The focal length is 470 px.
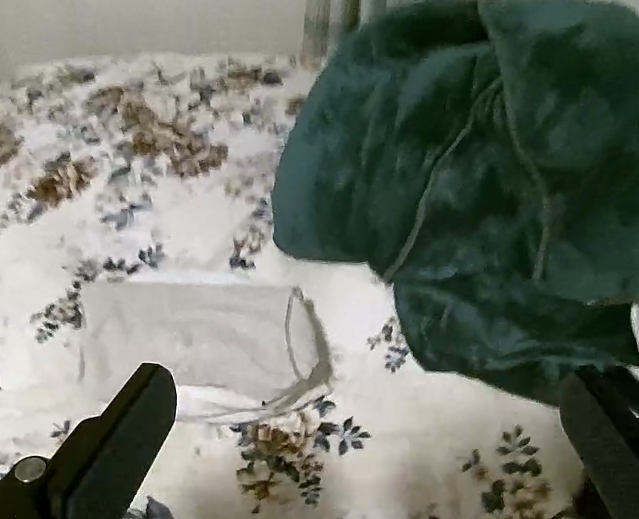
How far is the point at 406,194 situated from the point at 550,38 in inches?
16.11

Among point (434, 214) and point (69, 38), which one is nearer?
point (434, 214)

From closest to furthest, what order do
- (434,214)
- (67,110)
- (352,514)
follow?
(352,514) → (434,214) → (67,110)

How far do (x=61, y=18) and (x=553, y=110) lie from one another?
1.690m

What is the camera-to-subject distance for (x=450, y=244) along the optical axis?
29.28 inches

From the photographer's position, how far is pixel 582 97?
67.1 cm

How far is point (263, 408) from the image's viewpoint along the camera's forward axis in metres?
0.586

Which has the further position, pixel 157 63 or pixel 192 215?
pixel 157 63

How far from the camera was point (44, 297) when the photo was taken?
2.317ft

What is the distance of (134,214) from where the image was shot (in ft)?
2.769

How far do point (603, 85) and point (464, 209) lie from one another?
1.081ft

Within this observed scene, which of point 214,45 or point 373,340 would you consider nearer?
point 373,340

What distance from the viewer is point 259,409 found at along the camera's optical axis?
1.917 ft

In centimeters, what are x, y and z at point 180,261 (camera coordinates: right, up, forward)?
(-23.4, -0.6, 77.3)

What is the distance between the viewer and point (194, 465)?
55.4 cm

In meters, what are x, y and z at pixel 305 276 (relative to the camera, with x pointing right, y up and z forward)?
(-0.023, -0.027, 0.771)

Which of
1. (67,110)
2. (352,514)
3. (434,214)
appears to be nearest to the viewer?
(352,514)

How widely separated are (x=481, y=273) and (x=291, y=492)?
429 millimetres

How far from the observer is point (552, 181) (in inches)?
27.74

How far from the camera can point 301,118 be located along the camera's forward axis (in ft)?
2.890

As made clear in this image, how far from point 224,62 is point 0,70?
1.189m

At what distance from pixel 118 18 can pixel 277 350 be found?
1451mm

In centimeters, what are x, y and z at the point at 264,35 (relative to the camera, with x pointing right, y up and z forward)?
(-19.8, 74.0, 145.3)
